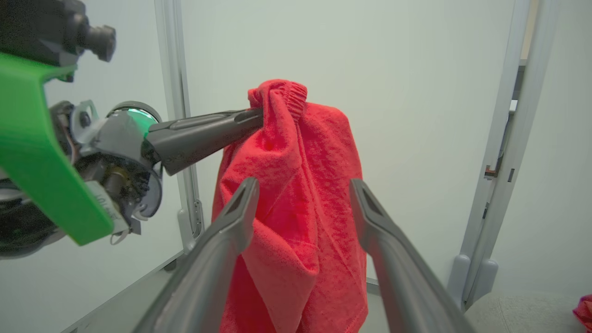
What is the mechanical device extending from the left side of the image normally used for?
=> Gripping and moving objects
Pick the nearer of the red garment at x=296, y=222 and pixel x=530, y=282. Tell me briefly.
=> That would be the red garment at x=296, y=222.
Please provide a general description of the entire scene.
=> A robotic arm with a green section reaches in from the left and holds up a piece of red fabric, while two dark gripper fingers extend from the bottom of the view. Pale panels with metal framing stand behind the fabric. A light-coloured surface and another bit of red material are visible at the lower right.
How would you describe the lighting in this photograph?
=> The scene is brightly and fairly evenly lit.
